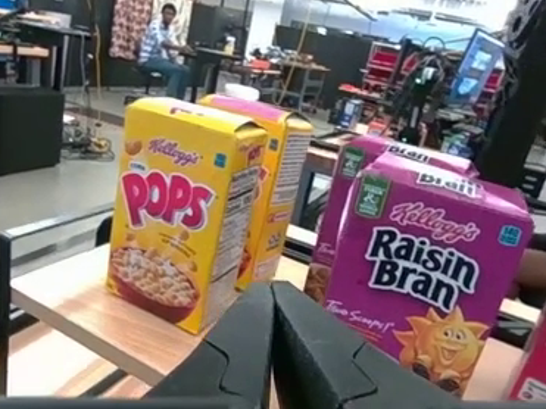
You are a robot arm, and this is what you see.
point <256, 364> observed depth ... 0.066 m
true distance point <230, 9> to point <19, 171> ... 2.652 m
closer: point <183, 240> or point <334, 44> ... Point <183, 240>
camera-to-point <19, 171> distance ... 3.375 m
point <28, 281> depth from viewpoint ... 0.298 m
nearer to lens (point <230, 9> / point <186, 214>) ... Point <186, 214>
